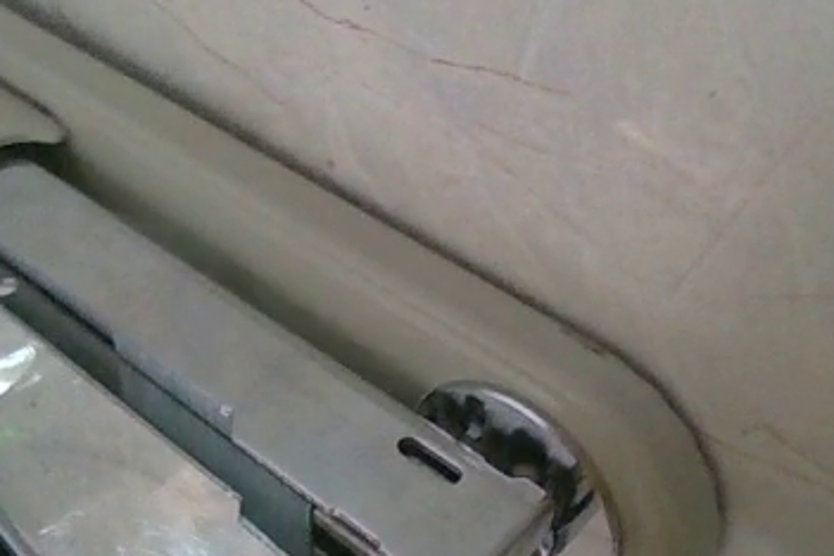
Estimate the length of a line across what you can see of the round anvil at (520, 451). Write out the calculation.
Real span ≈ 1.8 cm
Endpoints: (451, 383), (580, 509)
Apparent span = √((580 - 451)² + (509 - 383)²) = 180 px
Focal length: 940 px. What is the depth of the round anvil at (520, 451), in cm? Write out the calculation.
Distance = focal length × real span / apparent span = 940 × 1.8 / 180 = 9.4 cm
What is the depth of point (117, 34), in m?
0.138
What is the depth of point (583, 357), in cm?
9.6
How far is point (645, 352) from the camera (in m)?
0.095
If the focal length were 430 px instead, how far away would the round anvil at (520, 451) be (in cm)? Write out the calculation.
Distance = focal length × real span / apparent span = 430 × 1.8 / 180 = 4.3 cm
